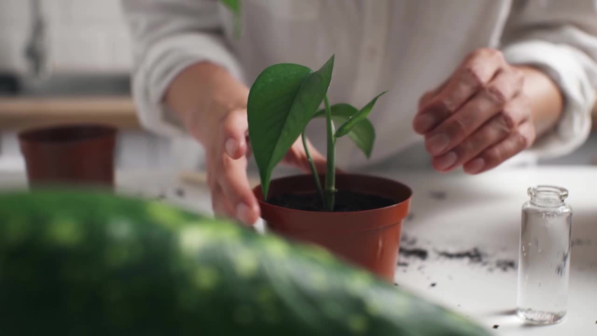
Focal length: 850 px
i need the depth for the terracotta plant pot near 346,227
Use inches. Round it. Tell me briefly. About 24 in from the camera.
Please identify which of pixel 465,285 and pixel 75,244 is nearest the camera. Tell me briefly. Pixel 75,244 is closest.
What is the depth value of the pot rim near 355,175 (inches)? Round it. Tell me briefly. Around 27 in.
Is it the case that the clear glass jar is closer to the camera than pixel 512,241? Yes
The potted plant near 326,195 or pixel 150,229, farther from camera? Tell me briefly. Looks like the potted plant near 326,195.
